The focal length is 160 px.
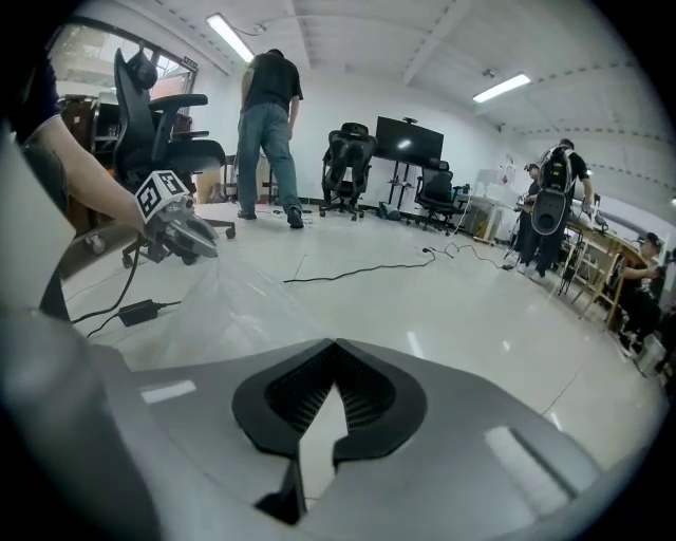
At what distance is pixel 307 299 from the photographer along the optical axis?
1.652ft

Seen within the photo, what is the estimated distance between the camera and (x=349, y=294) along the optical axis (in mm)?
560

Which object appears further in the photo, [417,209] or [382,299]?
[417,209]

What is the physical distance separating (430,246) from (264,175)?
9.366 ft

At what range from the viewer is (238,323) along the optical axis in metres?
0.366

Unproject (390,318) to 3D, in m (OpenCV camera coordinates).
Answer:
(0.164, 0.165, 0.468)

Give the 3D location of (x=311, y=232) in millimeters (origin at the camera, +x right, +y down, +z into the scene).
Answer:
(-204, -252, 1208)

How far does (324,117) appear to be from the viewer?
7.685ft

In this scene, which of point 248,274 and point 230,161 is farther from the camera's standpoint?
point 230,161

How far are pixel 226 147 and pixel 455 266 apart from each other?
418.8 cm

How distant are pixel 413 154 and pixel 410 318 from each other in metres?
2.952

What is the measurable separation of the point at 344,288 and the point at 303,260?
0.912 feet

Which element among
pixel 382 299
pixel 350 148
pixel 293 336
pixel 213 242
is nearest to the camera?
pixel 213 242

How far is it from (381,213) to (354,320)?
250.0 centimetres

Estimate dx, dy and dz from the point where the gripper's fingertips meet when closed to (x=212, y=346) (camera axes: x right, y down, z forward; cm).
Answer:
(-28.2, 13.4, 18.4)

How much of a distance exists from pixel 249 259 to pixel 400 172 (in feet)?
10.062

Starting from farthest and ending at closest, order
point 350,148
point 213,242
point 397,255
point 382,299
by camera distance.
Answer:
1. point 350,148
2. point 397,255
3. point 382,299
4. point 213,242

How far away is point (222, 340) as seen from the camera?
31.1 cm

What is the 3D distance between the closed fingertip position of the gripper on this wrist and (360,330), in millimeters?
339

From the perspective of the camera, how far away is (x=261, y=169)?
245.3cm

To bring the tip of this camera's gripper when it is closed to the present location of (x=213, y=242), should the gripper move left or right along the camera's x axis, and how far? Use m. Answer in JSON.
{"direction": "left", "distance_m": 0.230}

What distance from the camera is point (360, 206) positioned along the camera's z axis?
3.043 m

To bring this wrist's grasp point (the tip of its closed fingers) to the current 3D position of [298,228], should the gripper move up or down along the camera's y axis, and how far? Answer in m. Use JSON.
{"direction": "up", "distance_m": 0.359}

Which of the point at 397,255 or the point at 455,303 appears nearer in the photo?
the point at 455,303

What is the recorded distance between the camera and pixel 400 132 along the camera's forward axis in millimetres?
2119

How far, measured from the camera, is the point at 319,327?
0.409 metres

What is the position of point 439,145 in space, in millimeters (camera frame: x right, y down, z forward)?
(1816, -2136, 2135)
